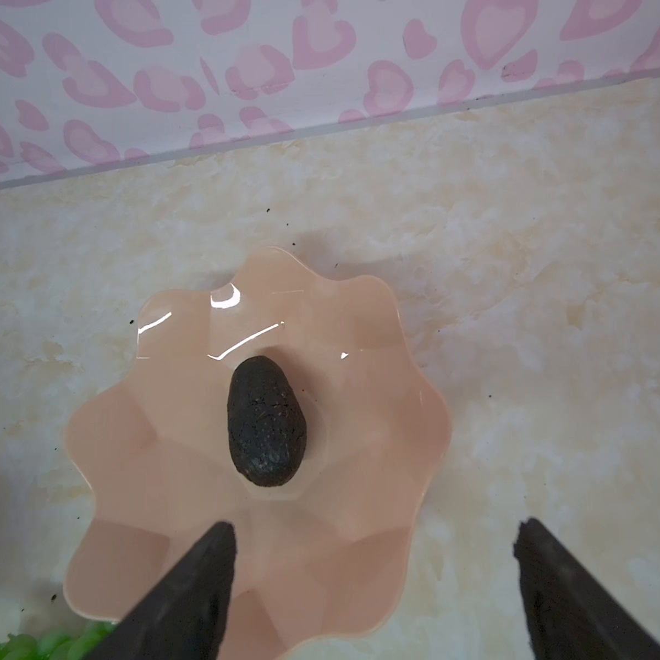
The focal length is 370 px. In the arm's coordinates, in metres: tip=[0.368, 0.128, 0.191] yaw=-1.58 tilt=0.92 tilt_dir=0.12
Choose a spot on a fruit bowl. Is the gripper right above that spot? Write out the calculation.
Fruit bowl: pixel (326, 528)
Going straight down, the gripper lands at: (406, 529)
Error right in the picture: about -0.056 m
Error up in the picture: about -0.001 m
Picture right, in the arm's axes = (cos(yaw), sin(yaw)) = (cos(-1.58), sin(-1.58)) = (-0.009, -1.000)
Picture up, in the arm's axes = (-sin(yaw), cos(yaw)) = (1.000, -0.009)
Move = error right * picture right + error up * picture up = -0.056 * (-0.009, -1.000) + (-0.001) * (1.000, -0.009) = (0.000, 0.056) m
Target = tip + move = (0.368, 0.128) + (0.000, 0.056) = (0.368, 0.184) m
Distance to move = sqrt(0.000^2 + 0.056^2) = 0.056 m
Lined up (within 0.02 m)? 0.056 >= 0.02, so no
